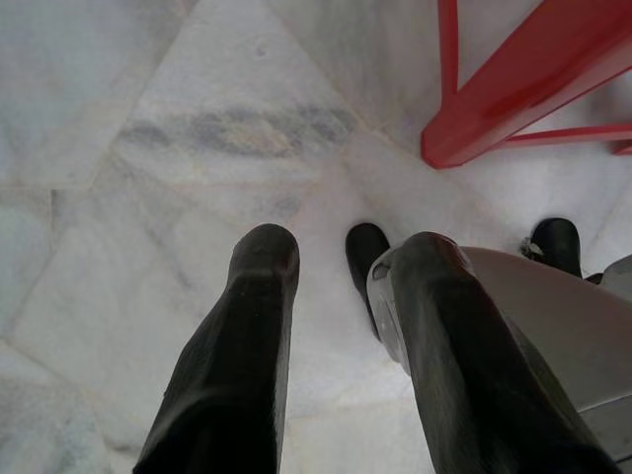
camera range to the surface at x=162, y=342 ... 66.5 centimeters
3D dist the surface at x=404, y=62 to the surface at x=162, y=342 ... 59.1 centimeters
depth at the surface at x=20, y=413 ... 69.1 centimeters
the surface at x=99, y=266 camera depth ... 66.4 centimeters
